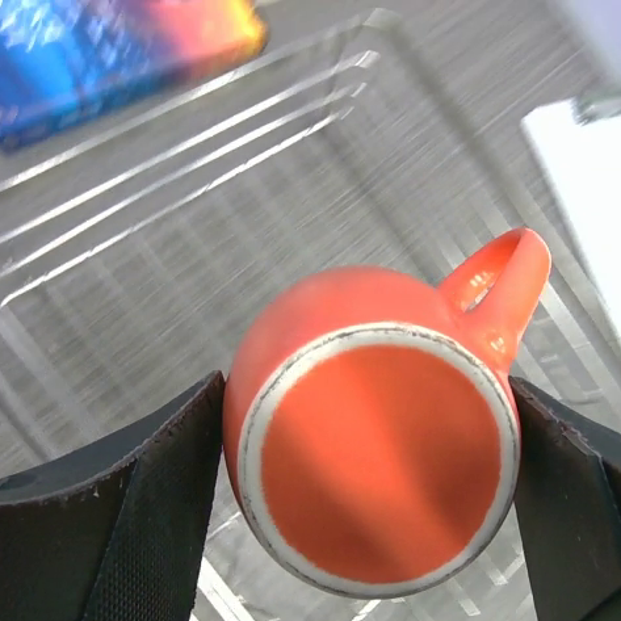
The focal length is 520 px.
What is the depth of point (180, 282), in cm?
36.6
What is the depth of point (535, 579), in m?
0.11
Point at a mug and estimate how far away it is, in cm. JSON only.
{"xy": [373, 427], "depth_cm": 10.2}
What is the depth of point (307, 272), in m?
0.40
